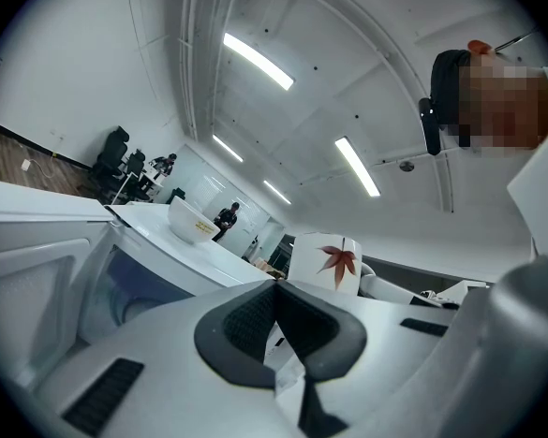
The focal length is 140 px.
Question: From the camera, how far is the point at [193, 139]? Measure in metres. Digits only.
Answer: 4.57

Question: How far into the scene is the point at [244, 90], counting from the camera? Measure in metres. Digits only.
Answer: 2.66

Question: Between the point at [157, 180] and the point at [221, 133], which is at greater depth?
Answer: point at [221, 133]

Question: Judging by depth only, is the point at [253, 238] nearer to the viewer than the point at [294, 148]?
Answer: No.

Question: Between the point at [157, 180] and the point at [244, 90], what's the distance? Measure in metres. Digits only.
Answer: 3.07

Question: Please verify whether the lens is less than 1 meter from the point at [205, 92].
Answer: No.

